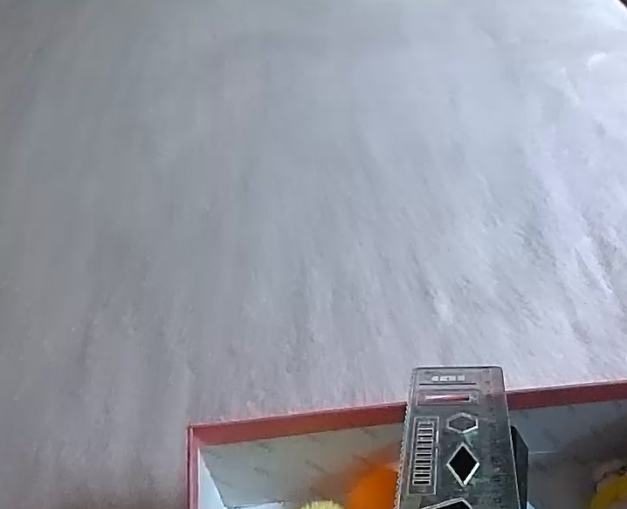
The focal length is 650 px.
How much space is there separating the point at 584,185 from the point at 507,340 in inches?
8.09

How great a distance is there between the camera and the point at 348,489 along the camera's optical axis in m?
0.346

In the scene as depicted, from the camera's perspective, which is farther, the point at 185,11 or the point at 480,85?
the point at 185,11

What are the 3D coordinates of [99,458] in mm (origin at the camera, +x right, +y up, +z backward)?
(-142, -122, -391)

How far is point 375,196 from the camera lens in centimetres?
55.2

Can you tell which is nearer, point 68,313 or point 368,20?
point 68,313

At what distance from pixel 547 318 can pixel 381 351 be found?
127 mm

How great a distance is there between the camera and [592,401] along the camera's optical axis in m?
0.311

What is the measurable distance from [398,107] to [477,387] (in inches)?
19.85

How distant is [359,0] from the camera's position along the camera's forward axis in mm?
851

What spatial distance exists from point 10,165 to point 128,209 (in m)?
0.181

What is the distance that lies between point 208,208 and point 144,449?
22.4cm

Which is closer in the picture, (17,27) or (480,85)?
(480,85)

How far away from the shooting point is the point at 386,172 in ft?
1.890

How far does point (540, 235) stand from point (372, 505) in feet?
0.952

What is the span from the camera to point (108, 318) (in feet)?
1.552

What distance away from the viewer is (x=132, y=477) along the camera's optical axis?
38.1 cm

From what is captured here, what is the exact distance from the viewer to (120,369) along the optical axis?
439 millimetres

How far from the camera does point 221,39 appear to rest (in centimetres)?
77.5

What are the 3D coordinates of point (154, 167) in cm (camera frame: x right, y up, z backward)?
(-15.0, 8.5, -59.8)

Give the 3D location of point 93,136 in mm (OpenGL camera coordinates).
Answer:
(-230, 128, -645)

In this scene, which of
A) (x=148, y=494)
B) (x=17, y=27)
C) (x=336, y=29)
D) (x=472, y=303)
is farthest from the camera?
(x=17, y=27)

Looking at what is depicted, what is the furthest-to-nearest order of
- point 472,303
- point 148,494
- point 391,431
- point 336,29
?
point 336,29, point 472,303, point 148,494, point 391,431
